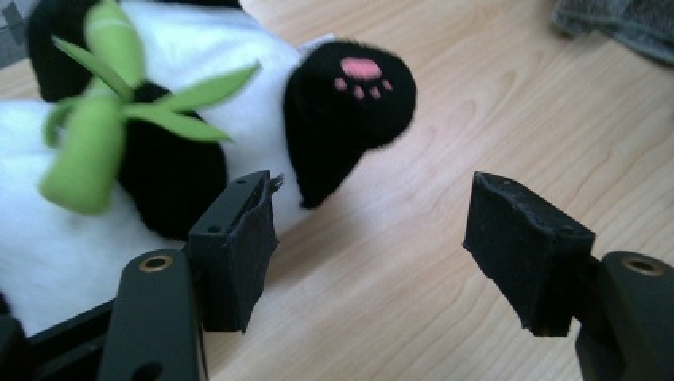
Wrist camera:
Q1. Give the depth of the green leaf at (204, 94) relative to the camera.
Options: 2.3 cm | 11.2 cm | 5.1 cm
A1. 11.2 cm

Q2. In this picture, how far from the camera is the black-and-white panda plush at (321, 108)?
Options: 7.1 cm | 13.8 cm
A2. 13.8 cm

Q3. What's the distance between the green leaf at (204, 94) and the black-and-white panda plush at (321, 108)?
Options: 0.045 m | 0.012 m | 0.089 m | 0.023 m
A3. 0.045 m

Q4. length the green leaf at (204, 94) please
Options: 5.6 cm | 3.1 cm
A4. 3.1 cm

